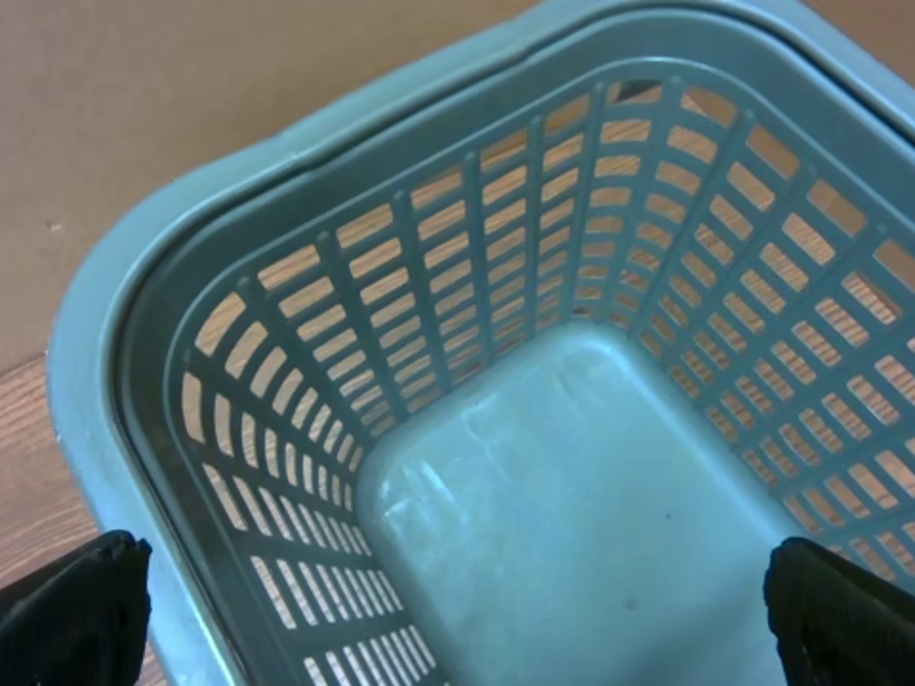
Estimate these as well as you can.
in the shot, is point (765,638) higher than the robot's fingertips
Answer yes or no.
No

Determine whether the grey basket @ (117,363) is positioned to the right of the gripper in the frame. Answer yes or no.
No

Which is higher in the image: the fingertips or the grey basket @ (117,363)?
The grey basket @ (117,363)

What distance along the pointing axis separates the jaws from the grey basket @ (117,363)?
9.7 cm

